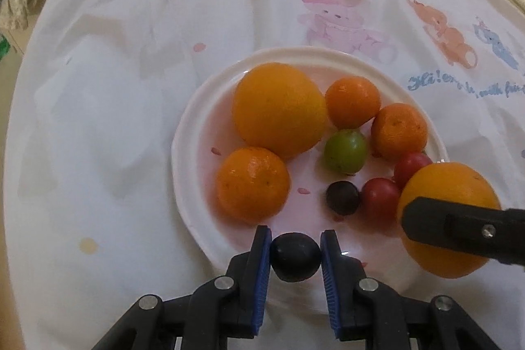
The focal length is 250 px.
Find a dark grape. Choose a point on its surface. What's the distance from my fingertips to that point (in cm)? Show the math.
Where the fingertips would meet: pixel (294, 238), depth ≈ 13.1 cm
Dark grape: pixel (342, 197), depth ≈ 16.0 cm
Forward = object depth − fingertip depth = 16.0 − 13.1 = 2.9 cm
Right of the fingertips ≈ 3.1 cm
Down from the fingertips ≈ -1.9 cm
Total distance = √(forward² + right² + down²) = √(2.9² + 3.1² + (-1.9)²) = 4.7 cm
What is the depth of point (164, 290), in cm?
11.6
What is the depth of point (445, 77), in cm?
21.2
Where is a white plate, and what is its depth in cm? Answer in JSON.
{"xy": [188, 138], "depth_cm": 14.7}
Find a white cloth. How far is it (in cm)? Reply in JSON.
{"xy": [129, 73], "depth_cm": 16.8}
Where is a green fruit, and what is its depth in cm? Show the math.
Location: (345, 150)
Edge pixels: (337, 173), (355, 129)
Span in pixels = √((355 − 337)² + (173 − 129)²) = 48 px
Real span ≈ 3.3 cm
Depth = focal length × real span / span in pixels = 250 × 3.3 / 48 = 17.2 cm
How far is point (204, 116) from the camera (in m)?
0.16
